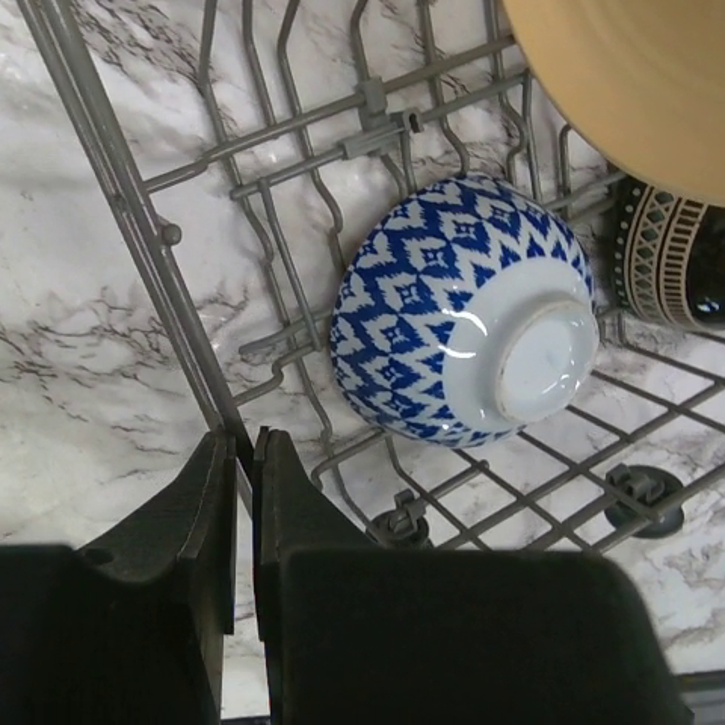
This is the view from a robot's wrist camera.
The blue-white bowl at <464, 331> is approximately 3.8 inches in width.
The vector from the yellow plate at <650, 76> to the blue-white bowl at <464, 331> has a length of 3.5 inches.
